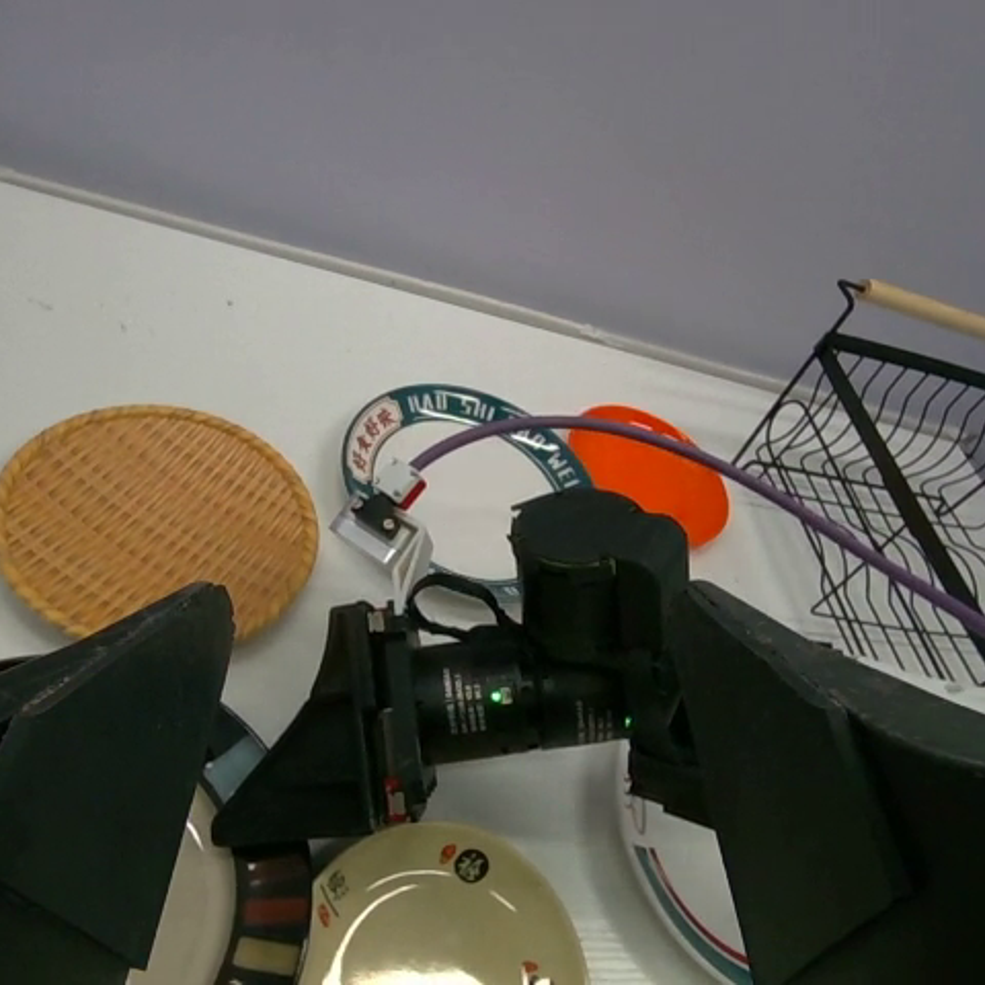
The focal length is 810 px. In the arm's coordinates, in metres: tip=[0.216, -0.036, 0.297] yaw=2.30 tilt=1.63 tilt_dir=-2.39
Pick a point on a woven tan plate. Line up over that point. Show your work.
Woven tan plate: at (128, 503)
Spot straight below the gripper: (235, 957)
Error right in the image ≈ -0.108 m
Error up in the image ≈ 0.229 m
Image right, in the arm's axes = (cos(yaw), sin(yaw)) = (cos(2.30), sin(2.30)) = (-0.666, 0.746)
Image up, in the arm's axes = (-sin(yaw), cos(yaw)) = (-0.746, -0.666)
Move = error right × image right + error up × image up = -0.108 × (-0.666, 0.746) + 0.229 × (-0.746, -0.666) = (-0.099, -0.233) m
Goal = tip + move = (0.216, -0.036) + (-0.099, -0.233) = (0.117, -0.269) m
Distance to move = √((-0.099)² + (-0.233)²) = 0.253 m
Lined up before the move (within 0.02 m)? 0.253 ≥ 0.02, so no
